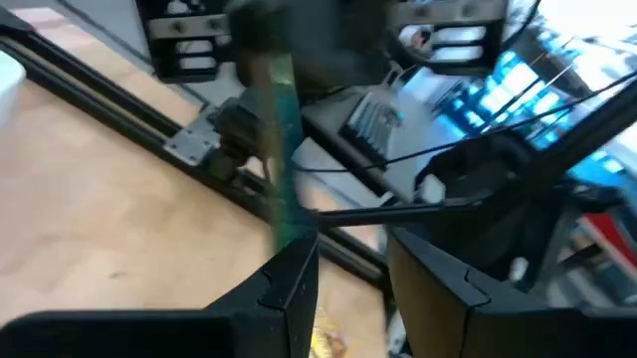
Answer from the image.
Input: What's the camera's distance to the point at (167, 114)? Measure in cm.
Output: 54.0 centimeters
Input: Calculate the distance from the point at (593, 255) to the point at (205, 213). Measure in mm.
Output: 3942 millimeters
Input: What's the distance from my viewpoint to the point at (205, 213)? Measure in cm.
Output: 45.7 centimeters
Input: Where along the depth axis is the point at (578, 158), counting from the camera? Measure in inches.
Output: 16.3 inches
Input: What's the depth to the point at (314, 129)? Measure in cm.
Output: 78.1 centimeters
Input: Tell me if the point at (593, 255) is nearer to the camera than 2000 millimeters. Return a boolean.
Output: false
